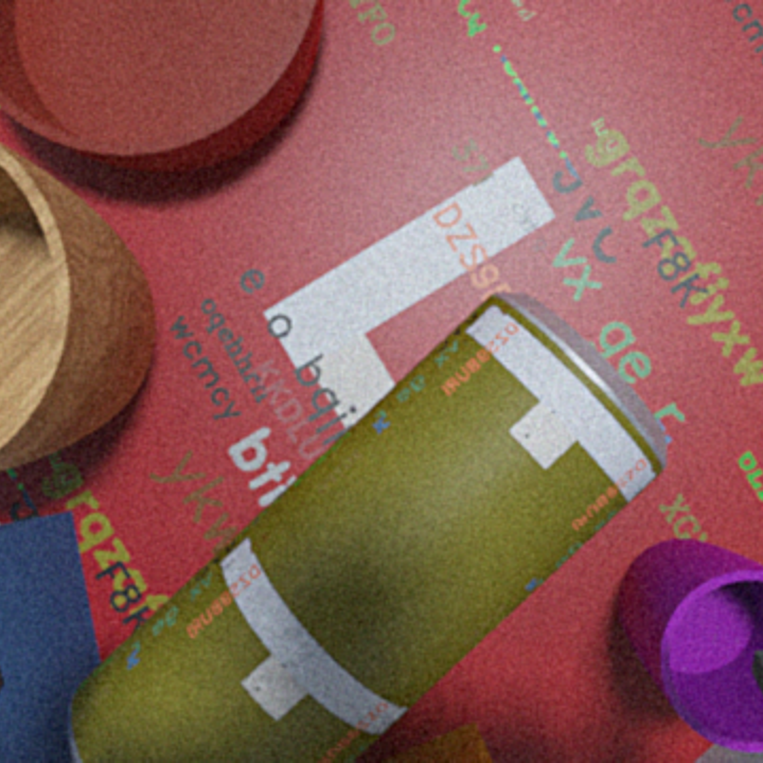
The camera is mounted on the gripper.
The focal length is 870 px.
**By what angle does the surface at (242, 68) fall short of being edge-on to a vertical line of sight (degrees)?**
~90°.

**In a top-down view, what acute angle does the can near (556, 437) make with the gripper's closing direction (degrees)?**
~42°.

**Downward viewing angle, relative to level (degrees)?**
~87°.

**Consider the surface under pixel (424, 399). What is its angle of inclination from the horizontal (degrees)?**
~49°.

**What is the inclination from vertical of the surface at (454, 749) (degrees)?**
~0°.

